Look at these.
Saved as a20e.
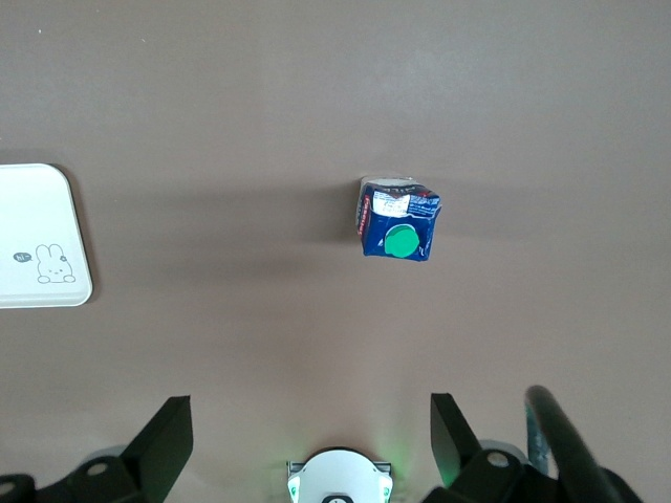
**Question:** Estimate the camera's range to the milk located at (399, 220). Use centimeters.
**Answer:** 39.0 centimetres

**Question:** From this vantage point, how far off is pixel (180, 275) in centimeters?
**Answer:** 62.7 centimetres

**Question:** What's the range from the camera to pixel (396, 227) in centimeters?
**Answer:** 39.1 centimetres

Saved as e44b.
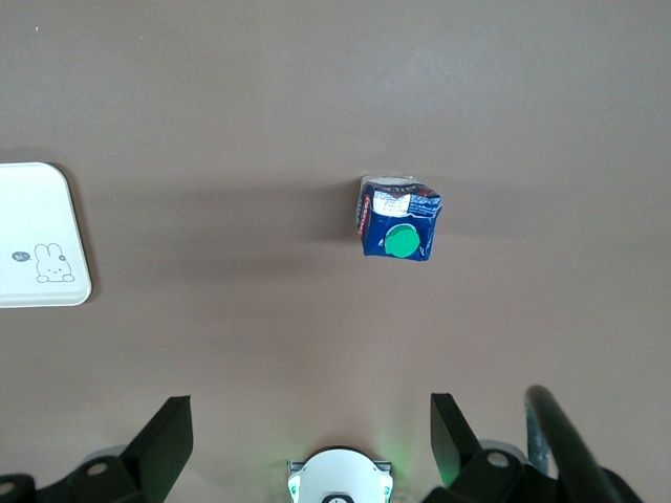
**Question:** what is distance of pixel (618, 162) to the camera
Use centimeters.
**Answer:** 55.8 centimetres

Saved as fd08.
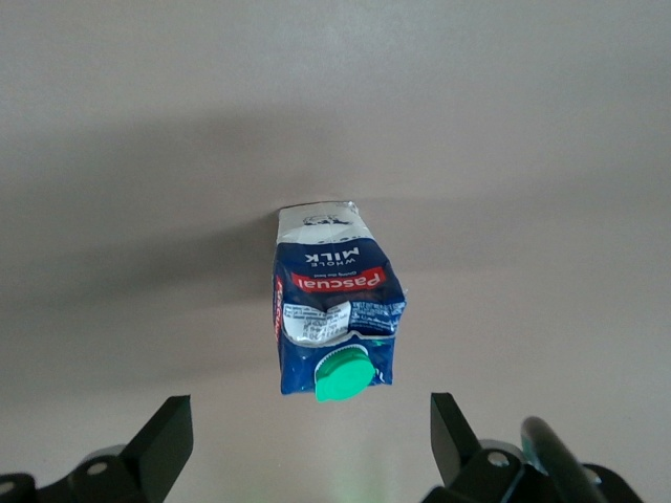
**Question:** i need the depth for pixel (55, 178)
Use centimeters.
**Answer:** 34.9 centimetres

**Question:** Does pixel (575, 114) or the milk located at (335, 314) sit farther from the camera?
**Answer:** pixel (575, 114)

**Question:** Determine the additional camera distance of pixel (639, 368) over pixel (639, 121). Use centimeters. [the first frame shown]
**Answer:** 11.4 centimetres

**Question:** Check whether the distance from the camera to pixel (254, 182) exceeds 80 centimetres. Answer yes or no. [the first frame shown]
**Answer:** no

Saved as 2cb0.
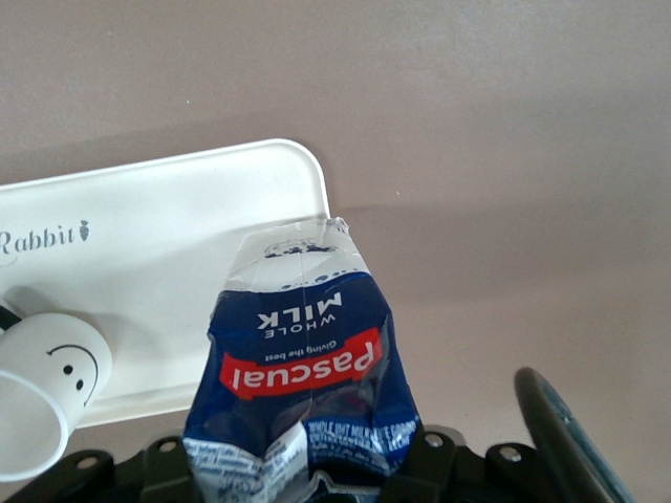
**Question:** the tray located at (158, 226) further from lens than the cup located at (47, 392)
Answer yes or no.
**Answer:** yes

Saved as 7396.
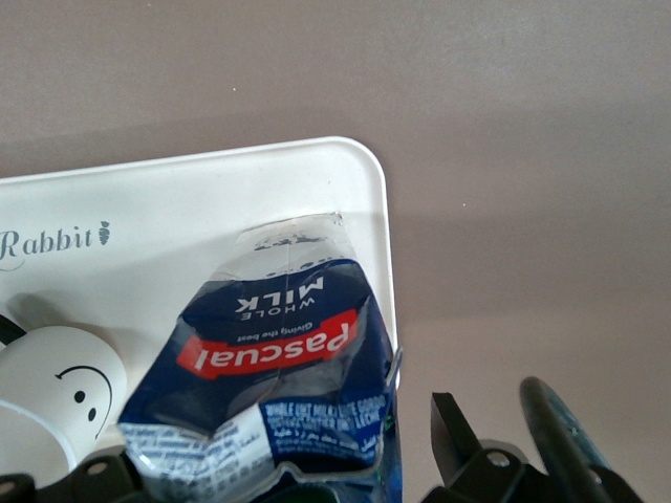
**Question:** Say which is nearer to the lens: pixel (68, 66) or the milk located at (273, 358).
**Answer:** the milk located at (273, 358)

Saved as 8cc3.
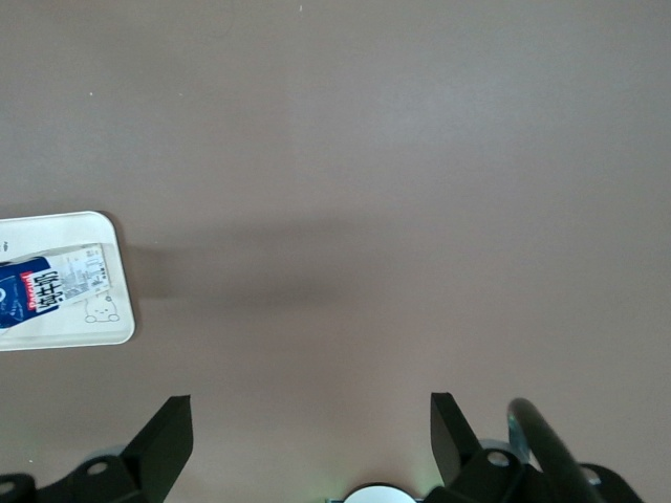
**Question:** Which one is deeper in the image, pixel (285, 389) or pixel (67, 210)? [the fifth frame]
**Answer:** pixel (67, 210)

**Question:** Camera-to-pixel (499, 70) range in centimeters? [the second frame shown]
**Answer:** 52.6 centimetres

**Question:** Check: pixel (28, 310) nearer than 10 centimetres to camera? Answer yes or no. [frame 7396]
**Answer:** no

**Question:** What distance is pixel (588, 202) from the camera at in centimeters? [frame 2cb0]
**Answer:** 34.9 centimetres

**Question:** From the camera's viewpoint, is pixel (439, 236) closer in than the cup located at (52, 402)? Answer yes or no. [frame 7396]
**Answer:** no

